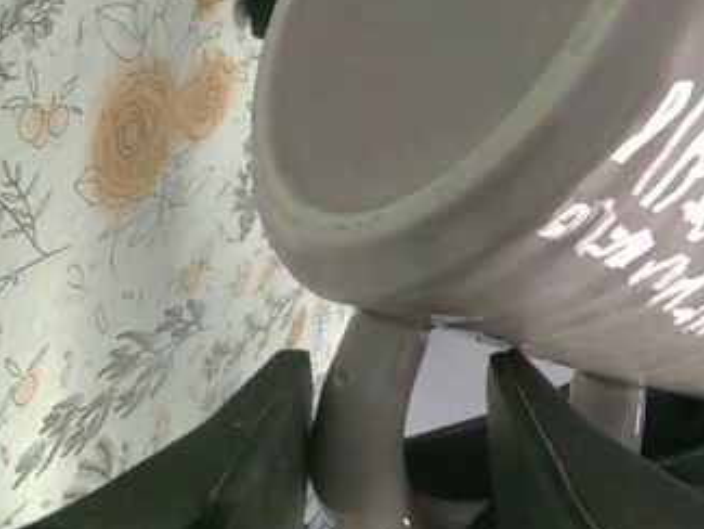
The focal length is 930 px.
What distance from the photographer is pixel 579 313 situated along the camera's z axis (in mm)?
114

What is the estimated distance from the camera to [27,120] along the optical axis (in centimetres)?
22.7

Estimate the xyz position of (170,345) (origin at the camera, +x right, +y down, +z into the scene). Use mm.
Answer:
(-64, 29, 340)

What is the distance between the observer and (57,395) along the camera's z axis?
279 mm

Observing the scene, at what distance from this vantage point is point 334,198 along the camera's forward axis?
12.6 centimetres

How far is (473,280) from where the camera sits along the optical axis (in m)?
0.11

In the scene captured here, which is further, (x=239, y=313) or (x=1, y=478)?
(x=239, y=313)

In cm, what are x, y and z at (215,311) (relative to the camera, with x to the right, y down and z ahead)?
(-5.3, 1.8, 37.0)

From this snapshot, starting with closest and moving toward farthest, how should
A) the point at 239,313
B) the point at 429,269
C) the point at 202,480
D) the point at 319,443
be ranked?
the point at 202,480 < the point at 429,269 < the point at 319,443 < the point at 239,313

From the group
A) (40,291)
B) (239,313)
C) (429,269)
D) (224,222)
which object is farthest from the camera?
(239,313)

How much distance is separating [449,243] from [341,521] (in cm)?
4.7

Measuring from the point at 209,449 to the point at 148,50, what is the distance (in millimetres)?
189

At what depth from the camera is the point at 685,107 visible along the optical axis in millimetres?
100

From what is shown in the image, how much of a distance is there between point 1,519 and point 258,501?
0.20 meters

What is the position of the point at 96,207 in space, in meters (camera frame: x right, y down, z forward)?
(-0.071, -0.016, 0.268)

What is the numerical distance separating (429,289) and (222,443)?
3.1 centimetres

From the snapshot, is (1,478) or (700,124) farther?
(1,478)

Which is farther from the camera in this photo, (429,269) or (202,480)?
(429,269)

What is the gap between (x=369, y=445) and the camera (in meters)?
0.13

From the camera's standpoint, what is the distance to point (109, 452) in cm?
32.2

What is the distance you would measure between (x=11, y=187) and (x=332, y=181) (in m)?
0.13

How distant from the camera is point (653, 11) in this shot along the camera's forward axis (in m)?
0.09
